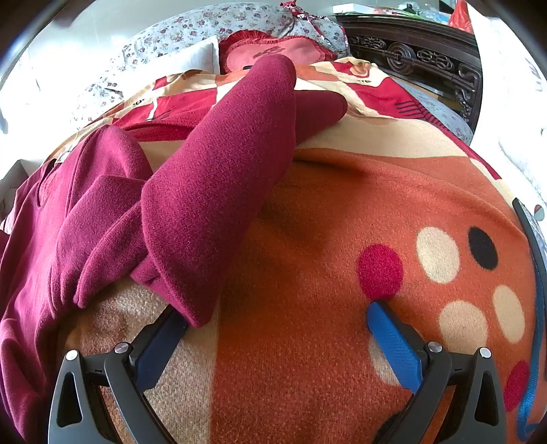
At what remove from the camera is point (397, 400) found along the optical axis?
6.2cm

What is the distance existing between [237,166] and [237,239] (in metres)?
0.030

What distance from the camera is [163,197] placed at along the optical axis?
0.246ft

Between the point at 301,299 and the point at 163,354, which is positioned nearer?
the point at 163,354

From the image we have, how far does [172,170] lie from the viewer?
7.8cm

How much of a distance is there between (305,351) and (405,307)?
0.054m

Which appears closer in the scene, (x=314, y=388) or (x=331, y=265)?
(x=314, y=388)

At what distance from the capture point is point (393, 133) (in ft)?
0.529

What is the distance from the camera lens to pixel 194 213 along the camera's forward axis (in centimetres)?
7.5

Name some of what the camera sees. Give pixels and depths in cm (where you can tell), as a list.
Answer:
- carved dark headboard (410, 57)
- red cushion (273, 51)
- blanket (342, 212): 12.0 cm

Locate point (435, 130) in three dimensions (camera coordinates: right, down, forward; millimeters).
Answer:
(184, -128, 163)

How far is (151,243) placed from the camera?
0.231 ft

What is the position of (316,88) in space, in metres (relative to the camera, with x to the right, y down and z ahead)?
(0.066, -0.244, 0.265)

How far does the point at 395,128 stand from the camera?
0.166 meters

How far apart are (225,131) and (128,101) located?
51.0cm

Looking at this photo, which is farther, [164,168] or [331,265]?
[331,265]

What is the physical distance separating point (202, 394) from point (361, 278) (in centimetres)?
9.5

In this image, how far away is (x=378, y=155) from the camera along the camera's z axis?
14.5 cm
